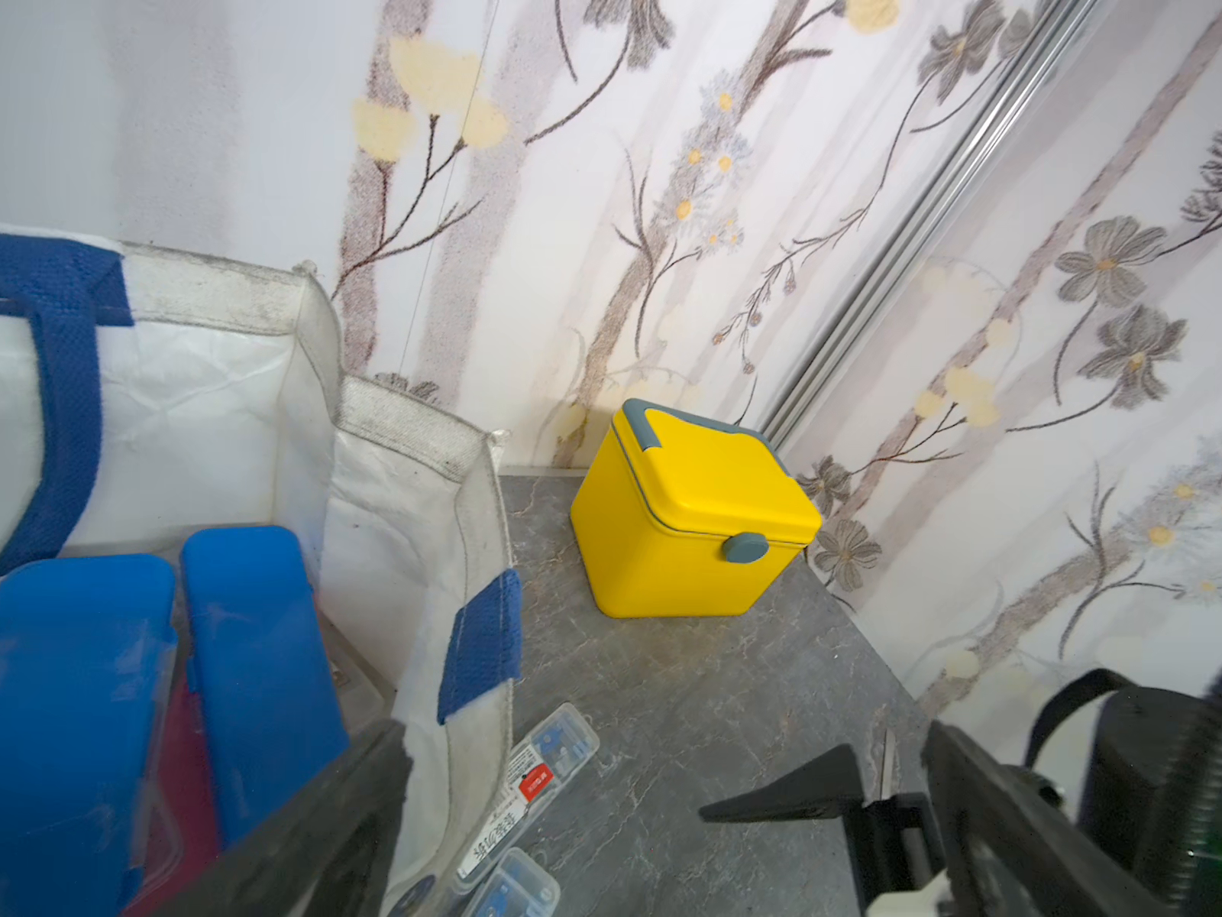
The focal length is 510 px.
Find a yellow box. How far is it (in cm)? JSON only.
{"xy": [690, 510], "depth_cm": 42.5}
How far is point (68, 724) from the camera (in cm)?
18.1
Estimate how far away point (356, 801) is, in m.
0.081
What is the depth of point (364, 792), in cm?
8.3
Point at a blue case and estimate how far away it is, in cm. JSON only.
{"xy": [258, 666], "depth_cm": 24.0}
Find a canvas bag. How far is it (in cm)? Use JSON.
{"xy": [243, 434], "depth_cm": 25.9}
